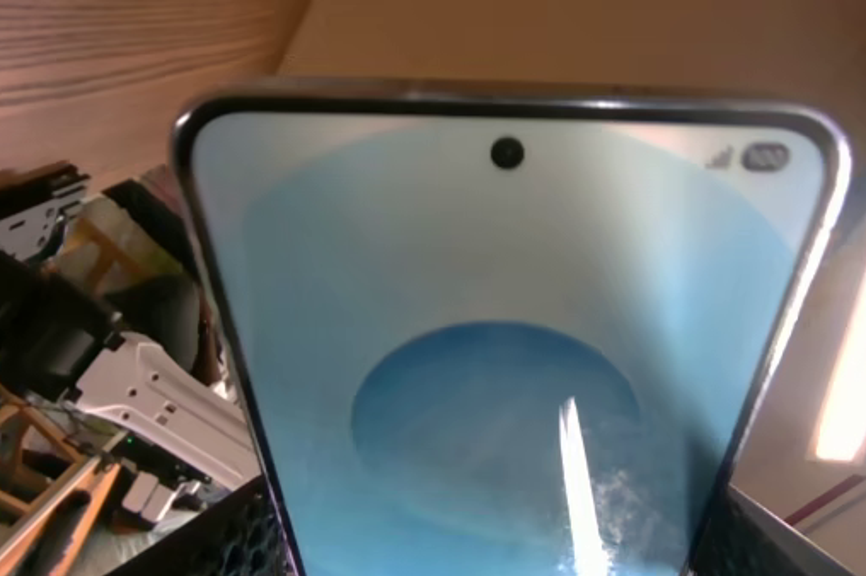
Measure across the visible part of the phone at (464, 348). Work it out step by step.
Real span ≈ 7.4 cm
Opposite edges: (229, 348), (781, 348)
Span in pixels = 781 - 229 = 552 px
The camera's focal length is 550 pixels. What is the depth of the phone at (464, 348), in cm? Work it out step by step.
Distance = focal length * real span / span in pixels = 550 * 7.4 / 552 = 7.4 cm
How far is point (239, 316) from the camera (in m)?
0.072
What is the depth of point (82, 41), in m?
0.435
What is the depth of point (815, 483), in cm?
247.0
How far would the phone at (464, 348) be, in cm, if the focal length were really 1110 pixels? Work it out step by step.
Distance = focal length * real span / span in pixels = 1110 * 7.4 / 552 = 14.9 cm
